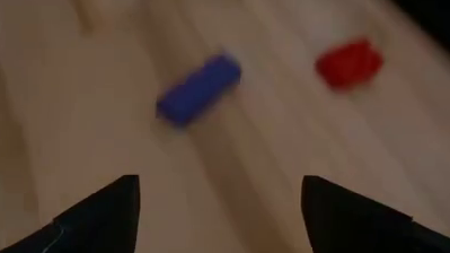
**Question:** Let's figure out how wide the red block is. Use centimeters. Write numbers in words.
**Answer:** Five centimetres

**Question:** Guess how far the red block is from the lens. Use centimeters. Write numbers in words.
**Answer:** Thirty centimetres

